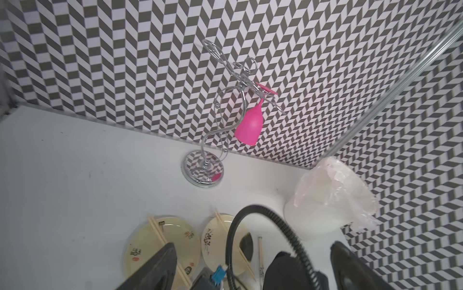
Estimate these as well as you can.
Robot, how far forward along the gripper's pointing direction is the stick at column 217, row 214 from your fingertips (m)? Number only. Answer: 0.30
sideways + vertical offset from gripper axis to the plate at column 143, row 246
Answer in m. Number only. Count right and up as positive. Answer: (-0.23, -0.25)
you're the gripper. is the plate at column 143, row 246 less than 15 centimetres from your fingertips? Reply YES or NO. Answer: NO
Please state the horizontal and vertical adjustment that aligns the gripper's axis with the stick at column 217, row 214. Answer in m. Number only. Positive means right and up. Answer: (-0.09, -0.28)
